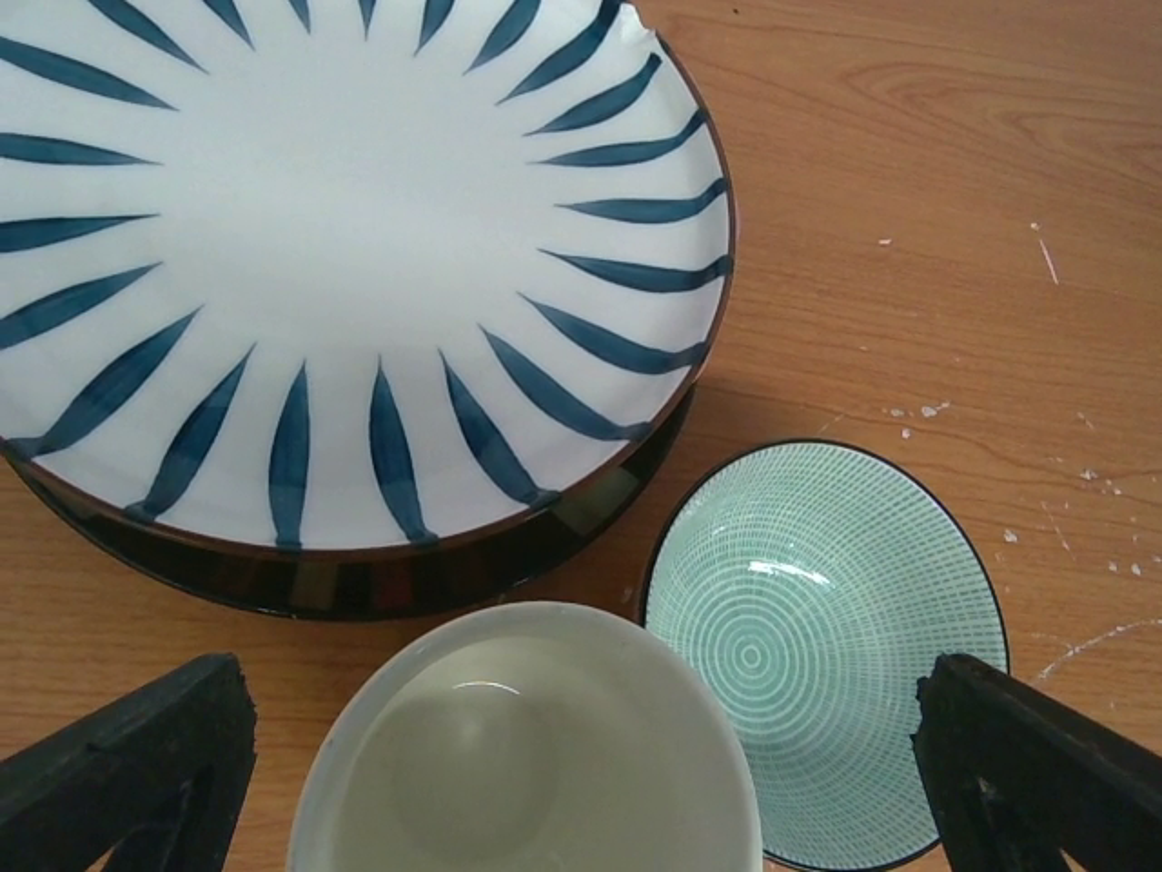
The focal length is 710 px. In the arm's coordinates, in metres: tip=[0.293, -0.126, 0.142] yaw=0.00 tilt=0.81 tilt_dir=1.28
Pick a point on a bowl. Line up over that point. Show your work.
Bowl: at (534, 736)
Spot straight below the gripper: (461, 691)
Error right in the image ≈ 0.024 m
Error up in the image ≈ -0.013 m
Image right, in the arm's axes = (cos(yaw), sin(yaw)) = (cos(0.00), sin(0.00)) = (1.000, 0.000)
Image up, in the arm's axes = (-sin(yaw), cos(yaw)) = (0.000, 1.000)
Move = error right · image right + error up · image up = 0.024 · (1.000, 0.000) + (-0.013) · (0.000, 1.000) = (0.024, -0.013) m
Goal = tip + move = (0.293, -0.126) + (0.024, -0.013) = (0.317, -0.139) m
Distance to move = √(0.024² + (-0.013)²) = 0.027 m
Lined up to begin with (within 0.02 m)? 0.027 ≥ 0.02, so no
